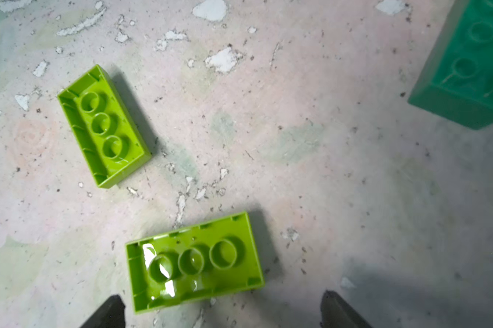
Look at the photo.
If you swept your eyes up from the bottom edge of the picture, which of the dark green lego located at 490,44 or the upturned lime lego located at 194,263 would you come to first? the upturned lime lego
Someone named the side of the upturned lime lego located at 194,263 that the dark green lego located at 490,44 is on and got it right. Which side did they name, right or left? right
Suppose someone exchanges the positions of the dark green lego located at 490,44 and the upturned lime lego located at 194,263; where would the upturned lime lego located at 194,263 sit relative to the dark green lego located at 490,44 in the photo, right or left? right
